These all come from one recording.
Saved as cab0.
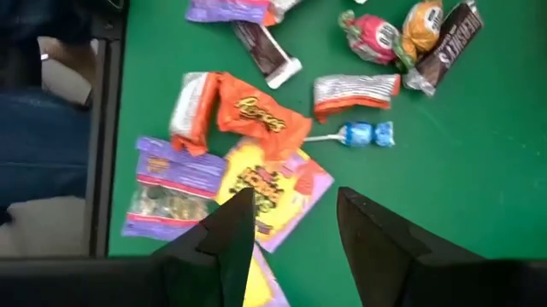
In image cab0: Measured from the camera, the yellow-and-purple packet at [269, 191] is 22.1 cm away.
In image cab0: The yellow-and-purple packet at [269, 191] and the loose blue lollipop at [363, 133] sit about 8.6 cm from each other.
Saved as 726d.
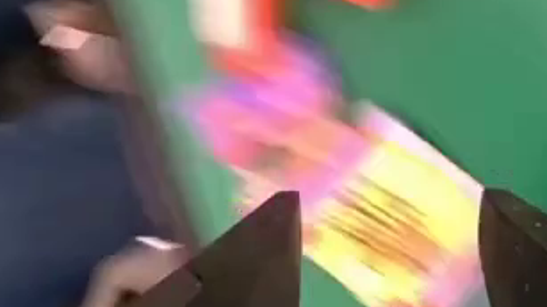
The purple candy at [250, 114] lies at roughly 25.7 cm from the camera.
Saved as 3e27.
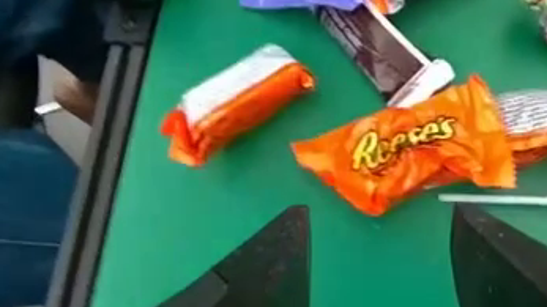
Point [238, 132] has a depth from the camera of 22.8 cm.
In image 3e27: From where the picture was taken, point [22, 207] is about 47.8 cm away.
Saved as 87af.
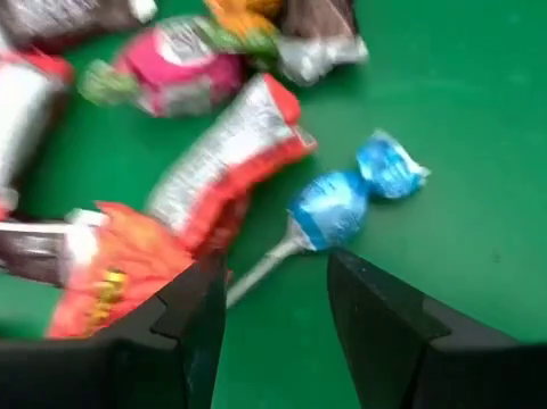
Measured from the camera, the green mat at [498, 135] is 12.3 cm away.
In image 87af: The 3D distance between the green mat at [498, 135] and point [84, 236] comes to 14.1 cm.
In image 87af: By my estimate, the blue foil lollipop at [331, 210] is 11.0 cm from the camera.
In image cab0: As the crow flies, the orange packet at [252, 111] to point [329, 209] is 10.3 cm.
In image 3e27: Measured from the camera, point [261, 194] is 23.1 cm away.
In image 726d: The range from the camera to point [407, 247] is 25.1 cm.
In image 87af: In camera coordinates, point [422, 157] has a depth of 12.5 cm.
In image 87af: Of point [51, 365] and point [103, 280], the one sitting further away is point [103, 280].
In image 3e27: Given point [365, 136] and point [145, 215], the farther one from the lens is point [145, 215].
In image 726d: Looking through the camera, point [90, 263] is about 60.0 cm away.
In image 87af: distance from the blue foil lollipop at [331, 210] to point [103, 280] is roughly 7.5 cm
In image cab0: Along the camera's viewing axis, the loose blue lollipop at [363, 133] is 21.5 cm out.
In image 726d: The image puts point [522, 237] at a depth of 8.3 cm.
